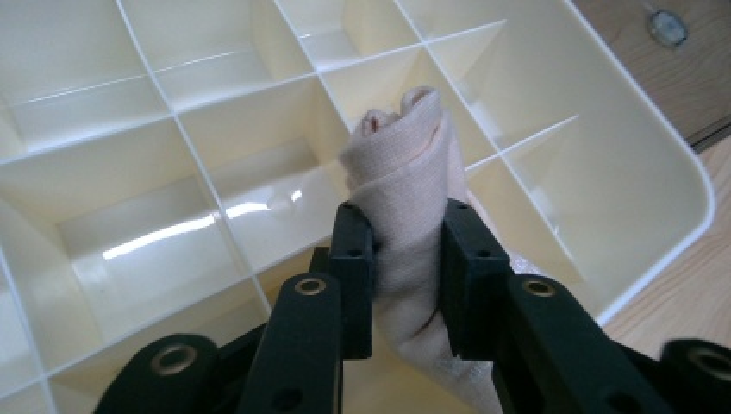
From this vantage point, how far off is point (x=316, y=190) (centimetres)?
Roughly 18 cm.

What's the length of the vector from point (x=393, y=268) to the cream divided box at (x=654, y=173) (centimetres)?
Straight line: 15 cm.

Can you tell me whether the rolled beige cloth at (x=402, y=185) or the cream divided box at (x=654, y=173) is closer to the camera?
Looks like the rolled beige cloth.

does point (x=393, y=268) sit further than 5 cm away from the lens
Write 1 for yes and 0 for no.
1

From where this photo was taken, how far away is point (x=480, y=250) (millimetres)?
Maybe 76 mm.

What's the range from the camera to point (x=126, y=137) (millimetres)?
Approximately 126 mm.

